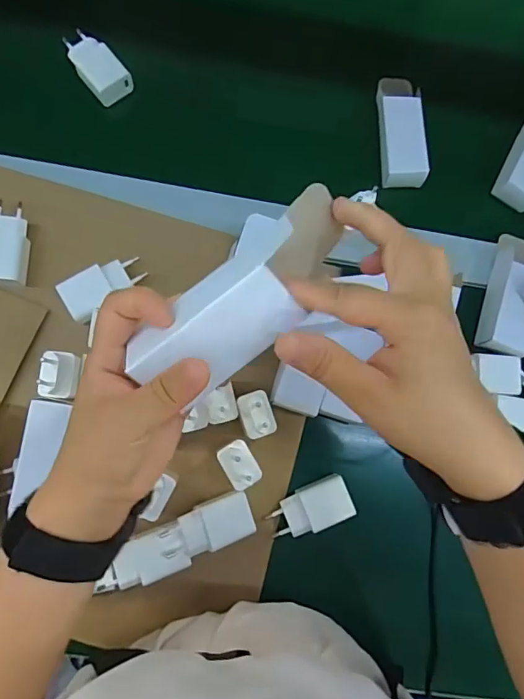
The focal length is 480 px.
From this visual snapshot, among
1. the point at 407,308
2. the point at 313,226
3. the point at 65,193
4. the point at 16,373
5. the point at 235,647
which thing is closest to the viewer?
the point at 407,308

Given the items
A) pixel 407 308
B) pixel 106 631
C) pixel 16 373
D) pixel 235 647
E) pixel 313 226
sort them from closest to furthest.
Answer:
pixel 407 308
pixel 313 226
pixel 235 647
pixel 106 631
pixel 16 373

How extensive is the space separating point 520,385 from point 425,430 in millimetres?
324

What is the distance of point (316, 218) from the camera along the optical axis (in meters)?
0.26

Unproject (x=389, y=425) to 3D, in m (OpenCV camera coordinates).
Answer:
(0.057, 0.034, 0.215)

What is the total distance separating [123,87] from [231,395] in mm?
349

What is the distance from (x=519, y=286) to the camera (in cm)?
47.7

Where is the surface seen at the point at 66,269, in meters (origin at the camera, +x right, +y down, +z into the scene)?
(-0.196, -0.080, 0.483)

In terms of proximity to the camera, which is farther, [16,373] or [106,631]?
[16,373]

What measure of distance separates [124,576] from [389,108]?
52.7 centimetres

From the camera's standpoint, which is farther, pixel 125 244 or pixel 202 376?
pixel 125 244

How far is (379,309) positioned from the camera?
0.717ft

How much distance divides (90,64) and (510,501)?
0.54m

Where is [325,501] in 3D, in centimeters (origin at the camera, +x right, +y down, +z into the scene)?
(5.8, 14.0, 44.3)

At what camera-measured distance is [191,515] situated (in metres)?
0.42

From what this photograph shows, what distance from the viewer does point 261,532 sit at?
1.492ft

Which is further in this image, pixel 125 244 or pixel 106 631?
pixel 125 244

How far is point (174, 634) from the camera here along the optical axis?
1.188ft

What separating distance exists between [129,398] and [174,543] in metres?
0.23

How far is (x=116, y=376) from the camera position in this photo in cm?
24.5

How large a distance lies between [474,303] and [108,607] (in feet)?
1.52

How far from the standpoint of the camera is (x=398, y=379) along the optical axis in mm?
211

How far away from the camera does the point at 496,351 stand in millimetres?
485
